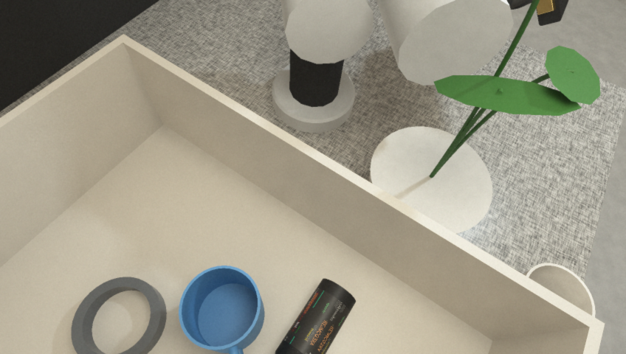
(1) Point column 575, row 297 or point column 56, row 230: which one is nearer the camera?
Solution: Point column 575, row 297, by the look of it.
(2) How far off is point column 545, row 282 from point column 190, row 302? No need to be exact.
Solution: The distance is about 434 mm.
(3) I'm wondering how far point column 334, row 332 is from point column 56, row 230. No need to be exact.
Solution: About 400 mm apart.
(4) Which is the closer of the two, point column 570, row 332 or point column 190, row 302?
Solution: Should be point column 570, row 332.
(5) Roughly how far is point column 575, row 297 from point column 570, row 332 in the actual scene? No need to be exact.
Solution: I get 110 mm.
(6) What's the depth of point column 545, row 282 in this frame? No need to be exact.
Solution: 445 mm, roughly.
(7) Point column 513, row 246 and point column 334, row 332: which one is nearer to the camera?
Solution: That would be point column 334, row 332.
